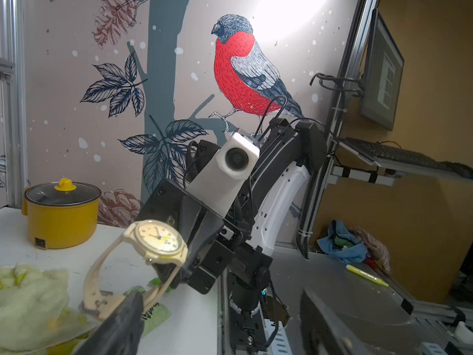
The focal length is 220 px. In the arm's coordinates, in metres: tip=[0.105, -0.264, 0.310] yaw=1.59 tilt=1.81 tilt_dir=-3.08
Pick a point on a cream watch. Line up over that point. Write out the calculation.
Cream watch: at (154, 237)
Spot straight below the gripper: below the image
Gap right in the image ~ -0.040 m
Gap up in the image ~ 0.038 m
Image right, in the arm's axes = (cos(yaw), sin(yaw)) = (cos(1.59), sin(1.59)) = (-0.019, 1.000)
Image up, in the arm's axes = (-sin(yaw), cos(yaw)) = (-1.000, -0.019)
Move = gap right * image right + gap up * image up = -0.040 * (-0.019, 1.000) + 0.038 * (-1.000, -0.019) = (-0.037, -0.041) m
Target = tip + move = (0.105, -0.264) + (-0.037, -0.041) = (0.068, -0.305) m
Length of the move = sqrt((-0.037)**2 + (-0.041)**2) = 0.055 m
Already lined up (within 0.02 m)? 0.055 >= 0.02, so no
